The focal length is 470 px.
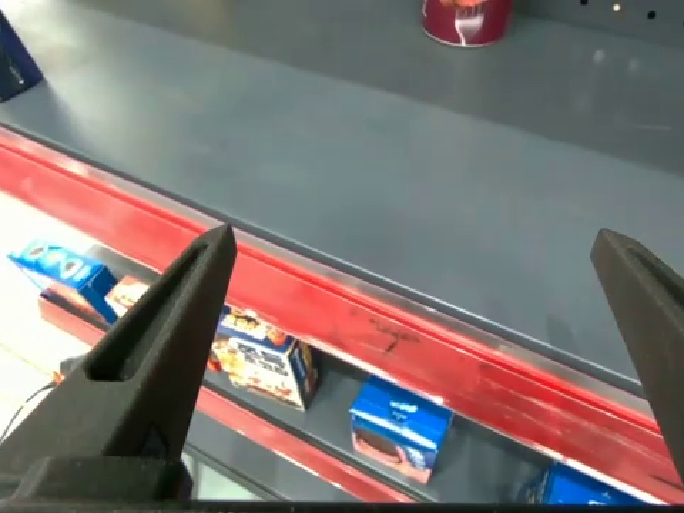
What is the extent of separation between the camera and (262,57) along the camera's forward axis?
1.089 feet

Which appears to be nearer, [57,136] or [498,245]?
[498,245]

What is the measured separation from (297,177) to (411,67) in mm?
128

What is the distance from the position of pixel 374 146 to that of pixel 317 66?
0.096 m

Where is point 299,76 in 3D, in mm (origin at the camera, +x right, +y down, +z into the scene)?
(-27, -121, 315)

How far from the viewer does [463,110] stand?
0.281 metres

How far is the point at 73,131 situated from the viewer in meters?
0.293

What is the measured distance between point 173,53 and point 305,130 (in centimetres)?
13.8

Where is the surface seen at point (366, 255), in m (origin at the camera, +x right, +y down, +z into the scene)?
(0.012, 0.000, 0.217)

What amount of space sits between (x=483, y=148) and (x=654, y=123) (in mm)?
111

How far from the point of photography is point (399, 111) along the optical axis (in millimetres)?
283

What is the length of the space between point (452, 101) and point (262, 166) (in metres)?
0.125

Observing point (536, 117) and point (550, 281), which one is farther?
point (536, 117)

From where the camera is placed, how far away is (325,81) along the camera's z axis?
1.012ft

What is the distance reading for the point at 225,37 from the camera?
1.160 feet

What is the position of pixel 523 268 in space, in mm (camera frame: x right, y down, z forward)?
(83, 6, 205)

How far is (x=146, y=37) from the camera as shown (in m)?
0.360

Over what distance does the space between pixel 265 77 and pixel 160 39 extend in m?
0.102

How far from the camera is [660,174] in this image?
23.8 cm

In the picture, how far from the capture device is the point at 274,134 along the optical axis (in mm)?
276
